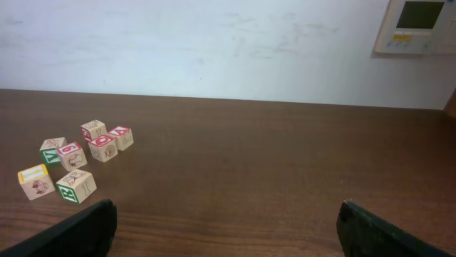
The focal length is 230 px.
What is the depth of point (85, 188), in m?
0.313
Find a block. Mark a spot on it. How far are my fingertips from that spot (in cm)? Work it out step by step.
Where the fingertips would meet: pixel (225, 212), depth ≈ 9.5 cm
Block: pixel (35, 181), depth ≈ 30.8 cm
Ahead = object depth - fingertip depth = 30.8 - 9.5 = 21.3 cm
Right of the fingertips ≈ -25.5 cm
Down from the fingertips ≈ 3.8 cm
Distance = sqrt(ahead^2 + right^2 + down^2) = sqrt(21.3^2 + (-25.5)^2 + 3.8^2) = 33.4 cm
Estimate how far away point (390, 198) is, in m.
0.337
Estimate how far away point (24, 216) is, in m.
0.289
